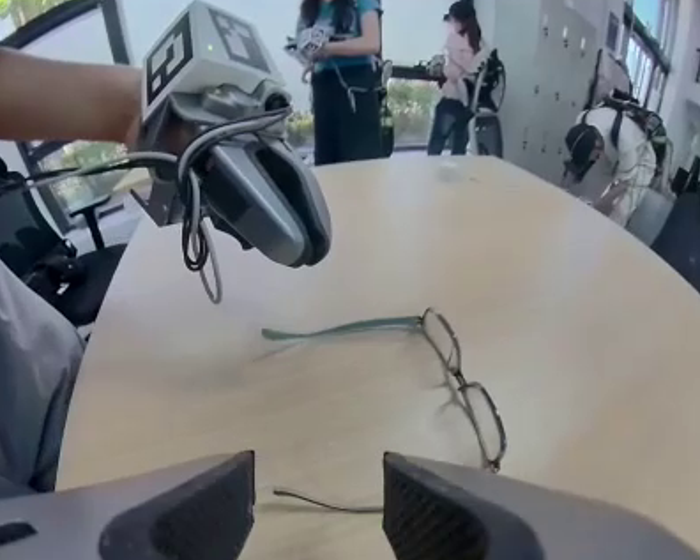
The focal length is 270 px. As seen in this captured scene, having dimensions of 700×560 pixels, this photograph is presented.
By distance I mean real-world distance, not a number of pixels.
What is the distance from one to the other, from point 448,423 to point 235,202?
20.7 cm

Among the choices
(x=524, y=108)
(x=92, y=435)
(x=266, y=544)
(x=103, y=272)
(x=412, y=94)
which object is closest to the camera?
(x=266, y=544)

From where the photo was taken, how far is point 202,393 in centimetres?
18.5

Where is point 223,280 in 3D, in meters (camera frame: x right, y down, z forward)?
(-0.151, -0.003, 0.302)

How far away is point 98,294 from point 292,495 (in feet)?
3.79

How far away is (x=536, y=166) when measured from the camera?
6.772 ft

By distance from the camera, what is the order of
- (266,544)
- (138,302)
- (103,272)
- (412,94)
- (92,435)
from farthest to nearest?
(412,94)
(103,272)
(138,302)
(92,435)
(266,544)

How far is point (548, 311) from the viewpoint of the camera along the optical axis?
26.9 cm

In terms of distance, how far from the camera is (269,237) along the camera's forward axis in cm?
15.4

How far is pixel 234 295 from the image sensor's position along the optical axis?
27.9 centimetres

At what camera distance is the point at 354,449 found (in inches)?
6.19

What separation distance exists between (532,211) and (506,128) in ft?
6.52

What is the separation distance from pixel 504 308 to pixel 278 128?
0.903 ft

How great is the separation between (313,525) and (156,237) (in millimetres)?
475

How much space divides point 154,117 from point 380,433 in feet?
0.92

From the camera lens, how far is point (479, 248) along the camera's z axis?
0.36 m

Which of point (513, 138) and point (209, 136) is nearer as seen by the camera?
point (209, 136)

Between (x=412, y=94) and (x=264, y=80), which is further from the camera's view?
(x=412, y=94)

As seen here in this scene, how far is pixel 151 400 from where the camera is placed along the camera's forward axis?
175mm

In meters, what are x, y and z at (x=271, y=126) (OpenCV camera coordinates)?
(-0.056, -0.117, 0.188)

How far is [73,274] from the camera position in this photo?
0.82m

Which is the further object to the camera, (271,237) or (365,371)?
(365,371)

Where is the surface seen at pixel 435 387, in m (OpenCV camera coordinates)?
(0.069, 0.083, 0.197)
